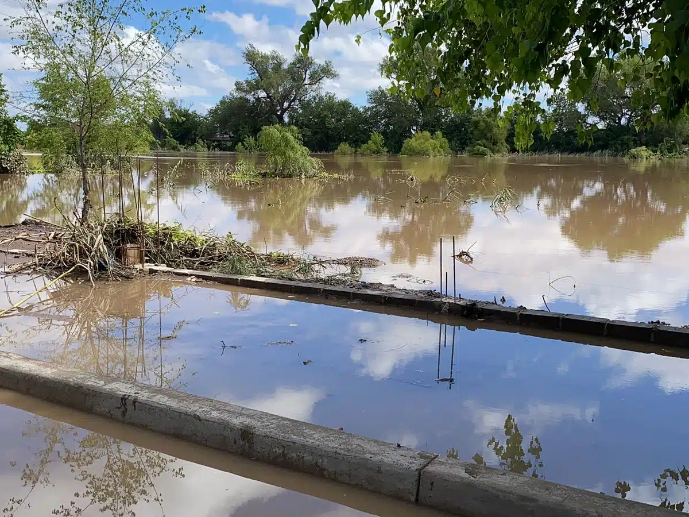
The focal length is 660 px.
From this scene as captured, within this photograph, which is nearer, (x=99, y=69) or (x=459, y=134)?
(x=99, y=69)

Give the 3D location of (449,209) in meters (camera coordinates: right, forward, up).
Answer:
(2.89, 18.06, 1.35)

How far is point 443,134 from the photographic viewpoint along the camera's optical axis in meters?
70.5

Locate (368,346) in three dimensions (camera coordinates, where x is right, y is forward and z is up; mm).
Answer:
(219, 6060, -808)

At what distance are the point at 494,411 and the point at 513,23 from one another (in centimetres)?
264

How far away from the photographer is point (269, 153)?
29032 mm

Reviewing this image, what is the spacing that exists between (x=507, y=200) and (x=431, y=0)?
47.4 ft

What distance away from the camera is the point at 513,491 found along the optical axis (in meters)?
3.08

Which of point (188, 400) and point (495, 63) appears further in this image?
point (188, 400)

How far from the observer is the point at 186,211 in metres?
18.3

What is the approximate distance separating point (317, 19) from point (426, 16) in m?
0.56

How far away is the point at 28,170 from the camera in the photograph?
32314 mm

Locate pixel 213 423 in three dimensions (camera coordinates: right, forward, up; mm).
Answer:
(-766, 3831, -967)

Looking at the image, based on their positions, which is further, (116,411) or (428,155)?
(428,155)

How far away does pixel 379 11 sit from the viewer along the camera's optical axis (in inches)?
185

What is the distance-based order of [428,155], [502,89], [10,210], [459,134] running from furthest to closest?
[459,134], [428,155], [10,210], [502,89]

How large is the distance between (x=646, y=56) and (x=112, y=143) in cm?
1640

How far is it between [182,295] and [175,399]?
4.13 m

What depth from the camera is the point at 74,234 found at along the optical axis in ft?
29.1

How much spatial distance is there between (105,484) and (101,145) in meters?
16.8

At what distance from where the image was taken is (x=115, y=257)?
360 inches

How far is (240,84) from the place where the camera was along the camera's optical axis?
77.0 metres

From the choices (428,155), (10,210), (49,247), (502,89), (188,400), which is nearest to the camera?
(188,400)
